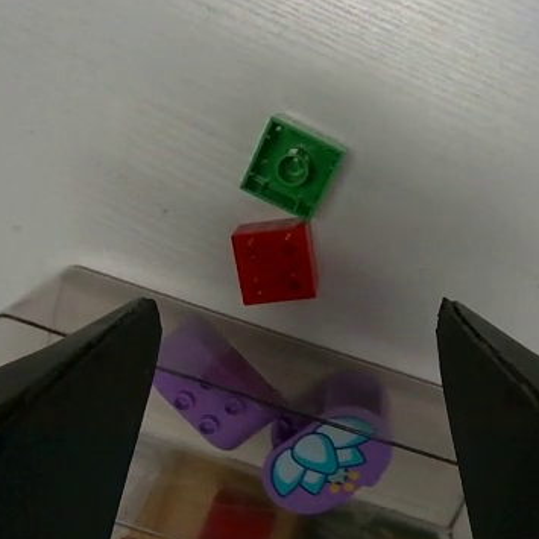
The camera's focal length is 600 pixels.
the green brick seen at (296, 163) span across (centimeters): 3.2
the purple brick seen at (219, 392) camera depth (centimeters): 26.6
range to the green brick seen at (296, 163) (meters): 0.237
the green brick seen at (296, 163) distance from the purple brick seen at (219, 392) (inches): 4.3
